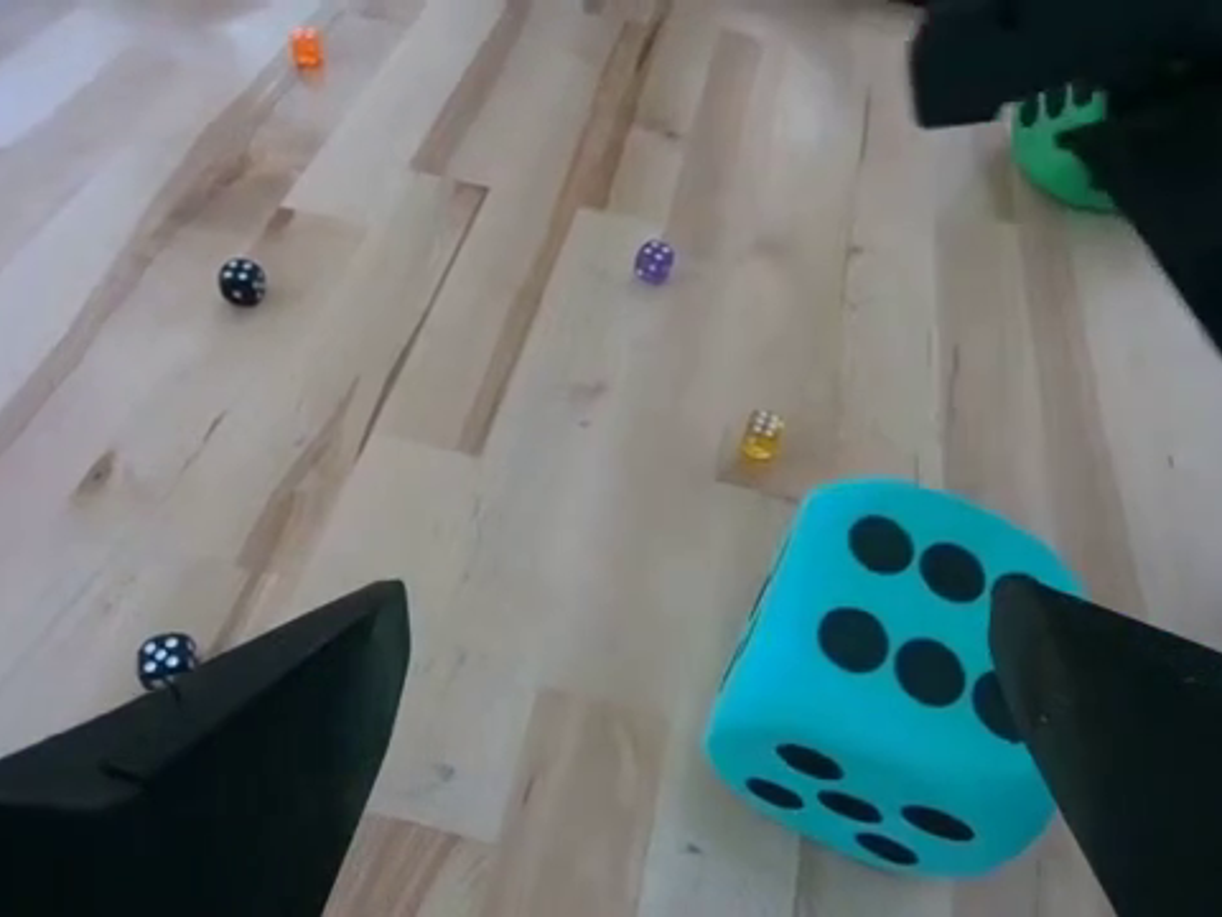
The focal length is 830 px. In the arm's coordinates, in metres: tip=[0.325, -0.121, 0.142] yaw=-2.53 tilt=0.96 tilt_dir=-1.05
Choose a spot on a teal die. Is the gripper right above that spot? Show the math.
Teal die: at (864, 747)
Going straight down, the gripper lands at: (604, 841)
Gap right in the picture ≈ 0.052 m
Gap up in the picture ≈ 0.006 m
Picture right, in the arm's axes = (cos(yaw), sin(yaw)) = (cos(-2.53), sin(-2.53)) = (-0.819, -0.574)
Picture up, in the arm's axes = (-sin(yaw), cos(yaw)) = (0.574, -0.819)
Move = gap right × picture right + gap up × picture up = 0.052 × (-0.819, -0.574) + 0.006 × (0.574, -0.819) = (-0.039, -0.035) m
Goal = tip + move = (0.325, -0.121) + (-0.039, -0.035) = (0.286, -0.156) m
Length of the move = √((-0.039)² + (-0.035)²) = 0.052 m
Lined up (within 0.02 m)? 0.052 ≥ 0.02, so no
